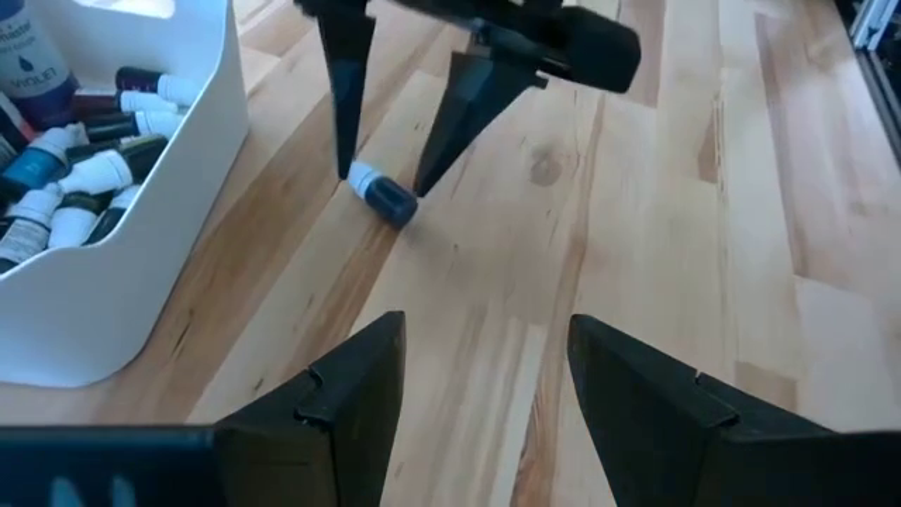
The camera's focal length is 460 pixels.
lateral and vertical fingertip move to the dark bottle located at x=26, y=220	left by 203mm, up by 2mm
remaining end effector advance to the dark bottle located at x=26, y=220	99mm
